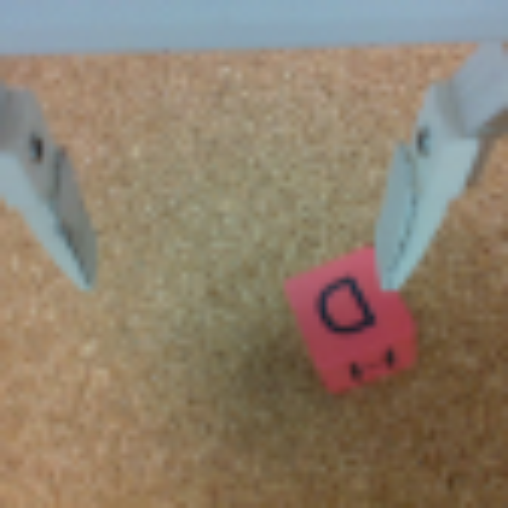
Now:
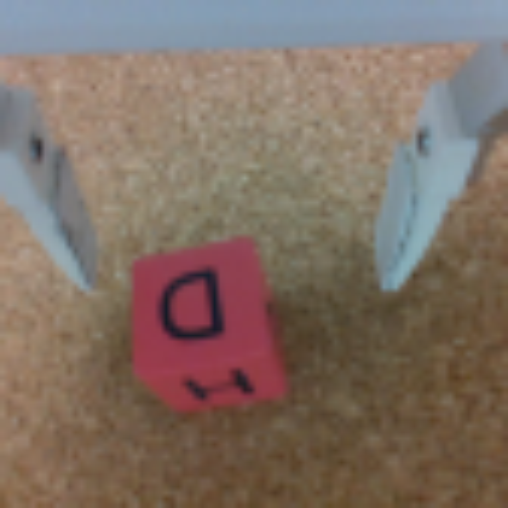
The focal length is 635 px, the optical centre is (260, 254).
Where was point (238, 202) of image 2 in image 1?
[328, 219]
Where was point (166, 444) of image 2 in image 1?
[332, 419]
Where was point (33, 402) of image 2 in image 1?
[214, 410]
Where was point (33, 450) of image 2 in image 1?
[227, 446]
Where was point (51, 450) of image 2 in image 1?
[242, 443]
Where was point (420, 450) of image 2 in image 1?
out of view
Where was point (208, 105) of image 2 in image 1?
[277, 144]
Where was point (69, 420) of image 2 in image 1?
[248, 417]
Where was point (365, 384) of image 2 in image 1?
[475, 340]
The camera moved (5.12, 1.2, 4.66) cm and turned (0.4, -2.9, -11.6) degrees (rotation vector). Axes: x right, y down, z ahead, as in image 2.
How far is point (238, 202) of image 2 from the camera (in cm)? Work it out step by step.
Same point in image 1: (328, 219)
Lens distortion: small
Without the rotation = (328, 219) rotated by (-0.4, 2.9, 11.6) degrees = (366, 241)
Shift in x = 366 - 238 = 128 px
Pixels from centre = 366 - 260 = 106 px
Depth = (focal length × move right - pixels from centre × move ahead) / shift = (635 × 5.12 - 106 × 4.66) / 128 = (3251.2 - 493.96) / 128 = 2757.24 / 128 = 21.5 cm
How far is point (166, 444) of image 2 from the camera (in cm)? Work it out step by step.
Same point in image 1: (332, 419)
Lens distortion: small
Without the rotation = (332, 419) rotated by (-0.4, 2.9, 11.6) degrees = (329, 439)
Shift in x = 329 - 166 = 163 px
Pixels from centre = 329 - 260 = 69 px
Depth = (focal length × move right - pixels from centre × move ahead) / shift = (635 × 5.12 - 69 × 4.66) / 163 = (3251.2 - 321.54) / 163 = 2929.66 / 163 = 18.0 cm
